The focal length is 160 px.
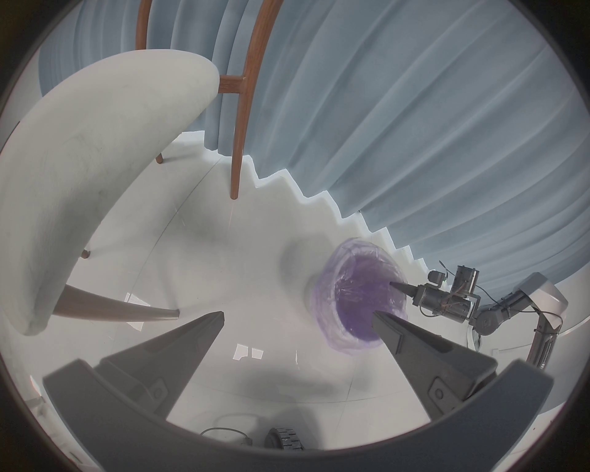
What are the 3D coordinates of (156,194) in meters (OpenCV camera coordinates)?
(-0.475, -0.147, 0.429)

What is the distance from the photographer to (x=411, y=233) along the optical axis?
659 mm

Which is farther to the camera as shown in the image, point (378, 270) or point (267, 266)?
point (267, 266)

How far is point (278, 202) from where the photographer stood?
611mm

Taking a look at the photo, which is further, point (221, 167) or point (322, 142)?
point (221, 167)

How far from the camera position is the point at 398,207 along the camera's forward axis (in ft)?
1.823

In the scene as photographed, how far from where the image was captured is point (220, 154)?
1.915ft

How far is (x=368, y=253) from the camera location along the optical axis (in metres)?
0.389

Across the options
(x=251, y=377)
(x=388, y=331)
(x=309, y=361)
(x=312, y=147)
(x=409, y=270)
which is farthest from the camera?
(x=409, y=270)

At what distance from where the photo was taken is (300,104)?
1.190ft

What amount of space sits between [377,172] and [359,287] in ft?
1.271

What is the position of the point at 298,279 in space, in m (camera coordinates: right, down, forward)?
(0.012, 0.144, 0.530)

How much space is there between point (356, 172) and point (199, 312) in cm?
69.8

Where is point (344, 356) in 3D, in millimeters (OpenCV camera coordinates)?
(178, 433, 477)

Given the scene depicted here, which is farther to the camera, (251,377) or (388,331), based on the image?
(251,377)

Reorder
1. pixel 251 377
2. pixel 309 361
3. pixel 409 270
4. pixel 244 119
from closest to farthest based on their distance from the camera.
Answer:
1. pixel 244 119
2. pixel 251 377
3. pixel 309 361
4. pixel 409 270

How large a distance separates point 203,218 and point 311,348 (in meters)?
0.551

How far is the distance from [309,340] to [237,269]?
327 mm

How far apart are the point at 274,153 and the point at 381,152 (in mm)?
362

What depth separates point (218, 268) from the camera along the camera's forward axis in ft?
1.453

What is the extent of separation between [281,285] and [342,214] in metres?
0.395

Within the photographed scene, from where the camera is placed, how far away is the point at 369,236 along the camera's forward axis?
2.468 ft

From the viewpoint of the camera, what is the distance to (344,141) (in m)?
0.415
